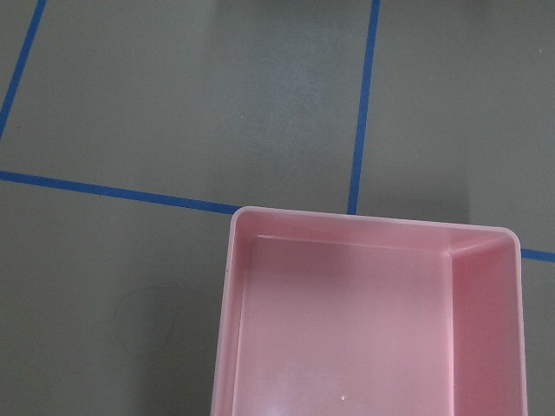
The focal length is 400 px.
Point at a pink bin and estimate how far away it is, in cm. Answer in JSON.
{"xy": [355, 315], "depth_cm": 42.1}
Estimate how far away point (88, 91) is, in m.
0.46
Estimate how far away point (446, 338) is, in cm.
42.0
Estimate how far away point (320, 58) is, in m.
0.48
